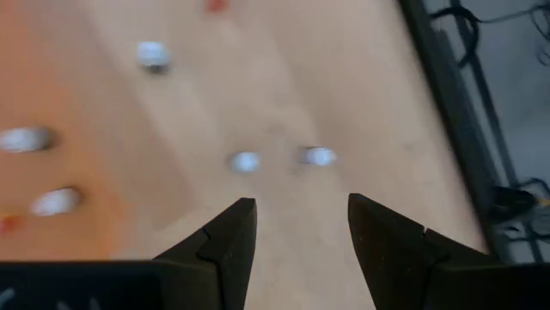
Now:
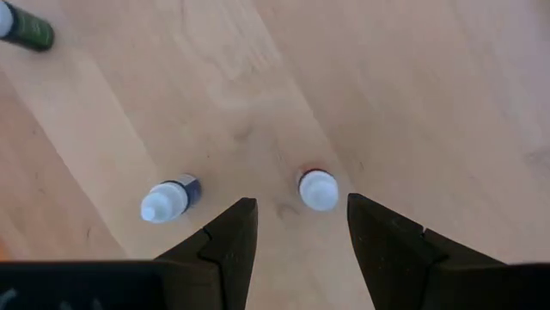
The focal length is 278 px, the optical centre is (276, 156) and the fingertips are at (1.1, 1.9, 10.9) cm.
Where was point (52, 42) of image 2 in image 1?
[167, 72]
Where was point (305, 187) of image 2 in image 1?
[309, 155]
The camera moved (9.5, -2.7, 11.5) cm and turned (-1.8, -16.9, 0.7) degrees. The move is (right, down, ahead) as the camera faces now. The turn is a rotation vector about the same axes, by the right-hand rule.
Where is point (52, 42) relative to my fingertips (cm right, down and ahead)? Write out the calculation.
Match in image 1: (167, 72)
Lens distortion: small
With the camera's turn undone = (167, 72) rotated by (1.8, 16.9, -0.7) degrees = (253, 69)
Disparity in x = 253 - 52 = 201 px
Pixels from centre = 253 - 276 = -23 px
Depth = (focal length · move right - pixels from centre · move ahead) / disparity = (278 · 9.5 - (-23) · 11.5) / 201 = (2641 - (-264.5)) / 201 = 2905.5 / 201 = 14.5 cm
Right of the camera ≈ -11.9 cm
Down from the camera ≈ -6.0 cm
From the fingertips = (right, down, depth) - fingertips = (-11.9, -6.0, 14.5) - (1.1, 1.9, 10.9) = (-13.0, -7.9, 3.6) cm
Would closing now pinch that exact spot? no
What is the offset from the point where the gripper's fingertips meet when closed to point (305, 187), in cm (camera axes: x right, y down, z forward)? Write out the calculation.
Match in image 1: (309, 155)
Lens distortion: small
With the camera's turn undone = (309, 155) rotated by (1.8, 16.9, -0.7) degrees = (398, 145)
Disparity in x = 398 - 305 = 93 px
Pixels from centre = 398 - 276 = 122 px
Depth = (focal length · move right - pixels from centre · move ahead) / disparity = (278 · 9.5 - 122 · 11.5) / 93 = (2641 - 1403) / 93 = 1238 / 93 = 13.3 cm
Right of the camera = (x - centre x) · depth / focal length = (305 - 276) · 13.3 / 278 = 1.4 cm
Down from the camera = (y - centre y) · depth / focal length = (187 - 156) · 13.3 / 278 = 1.5 cm
From the fingertips = (right, down, depth) - fingertips = (1.4, 1.5, 13.3) - (1.1, 1.9, 10.9) = (0.3, -0.4, 2.4) cm
Would closing now pinch that exact spot? no
